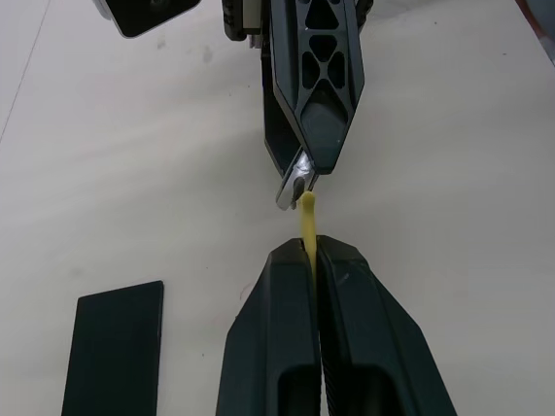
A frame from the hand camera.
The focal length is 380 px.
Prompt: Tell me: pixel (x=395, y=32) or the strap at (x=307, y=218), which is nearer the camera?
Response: the strap at (x=307, y=218)

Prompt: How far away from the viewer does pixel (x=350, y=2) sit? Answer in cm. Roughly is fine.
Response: approx. 11 cm

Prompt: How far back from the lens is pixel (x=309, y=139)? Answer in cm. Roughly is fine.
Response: approx. 11 cm

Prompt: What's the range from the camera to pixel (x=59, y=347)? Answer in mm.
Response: approx. 235 mm

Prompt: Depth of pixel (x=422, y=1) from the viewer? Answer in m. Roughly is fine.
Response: approx. 0.28 m

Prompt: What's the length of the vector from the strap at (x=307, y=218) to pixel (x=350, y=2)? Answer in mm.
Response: approx. 68 mm

